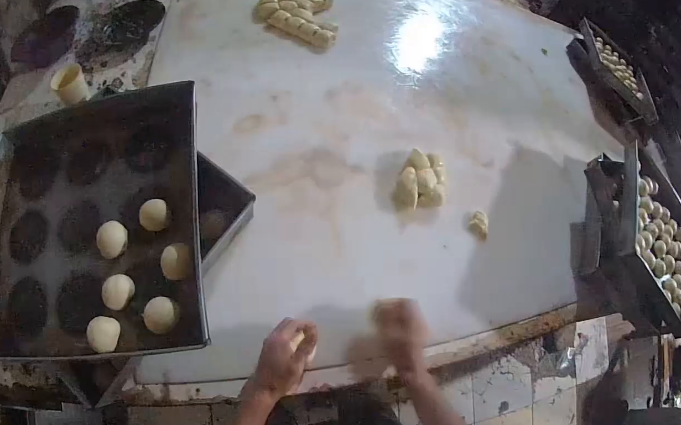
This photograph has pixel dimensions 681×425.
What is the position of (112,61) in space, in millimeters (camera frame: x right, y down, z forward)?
(-553, -388, 637)

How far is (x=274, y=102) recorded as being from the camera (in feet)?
2.155

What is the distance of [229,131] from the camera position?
24.17 inches

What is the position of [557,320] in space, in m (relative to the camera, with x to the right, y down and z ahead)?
(0.480, 0.226, 0.608)

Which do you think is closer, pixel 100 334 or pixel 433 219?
pixel 100 334

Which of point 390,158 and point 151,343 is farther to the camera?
point 390,158

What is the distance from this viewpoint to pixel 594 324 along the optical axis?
5.675ft

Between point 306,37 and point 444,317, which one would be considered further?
point 306,37

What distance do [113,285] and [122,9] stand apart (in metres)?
0.792

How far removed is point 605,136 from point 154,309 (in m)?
1.351

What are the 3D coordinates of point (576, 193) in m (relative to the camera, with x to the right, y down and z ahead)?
(0.642, -0.066, 0.764)

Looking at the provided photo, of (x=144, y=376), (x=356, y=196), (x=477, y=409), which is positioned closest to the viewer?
(x=144, y=376)

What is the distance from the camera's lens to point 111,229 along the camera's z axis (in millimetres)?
404

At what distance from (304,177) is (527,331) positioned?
1.770 ft

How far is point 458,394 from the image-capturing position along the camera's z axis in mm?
1434

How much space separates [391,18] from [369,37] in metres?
0.139

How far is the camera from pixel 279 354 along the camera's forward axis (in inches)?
16.37

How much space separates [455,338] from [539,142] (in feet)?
1.926

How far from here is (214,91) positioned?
644 millimetres

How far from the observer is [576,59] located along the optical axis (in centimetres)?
105.8

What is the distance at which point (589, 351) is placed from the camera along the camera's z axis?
1599 millimetres

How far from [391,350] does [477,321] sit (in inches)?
7.72

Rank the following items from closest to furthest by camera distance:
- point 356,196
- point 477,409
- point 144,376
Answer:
point 144,376 < point 356,196 < point 477,409
